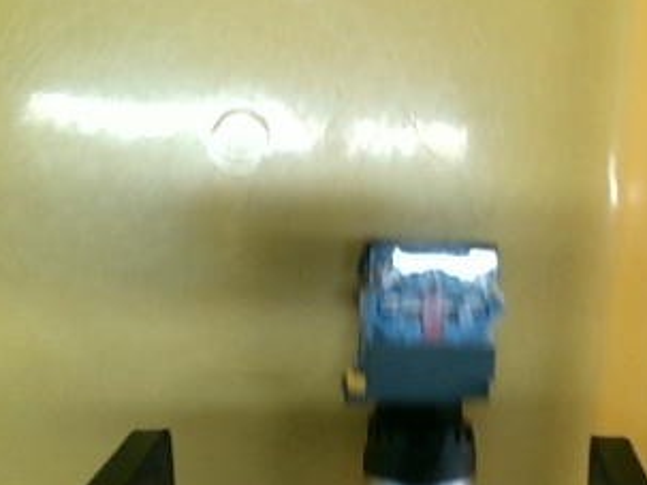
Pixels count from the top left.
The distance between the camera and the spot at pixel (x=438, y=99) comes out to 229 mm.
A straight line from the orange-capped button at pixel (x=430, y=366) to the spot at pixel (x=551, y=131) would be 77 mm long.
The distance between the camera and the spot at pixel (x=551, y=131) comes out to 231 mm.
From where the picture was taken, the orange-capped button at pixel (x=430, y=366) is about 207 mm away.
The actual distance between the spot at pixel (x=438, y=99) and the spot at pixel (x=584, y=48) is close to 46 mm.
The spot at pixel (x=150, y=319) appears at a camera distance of 232 mm.
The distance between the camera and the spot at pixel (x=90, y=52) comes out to 226 mm.
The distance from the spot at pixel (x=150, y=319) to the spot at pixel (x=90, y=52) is 73 mm.
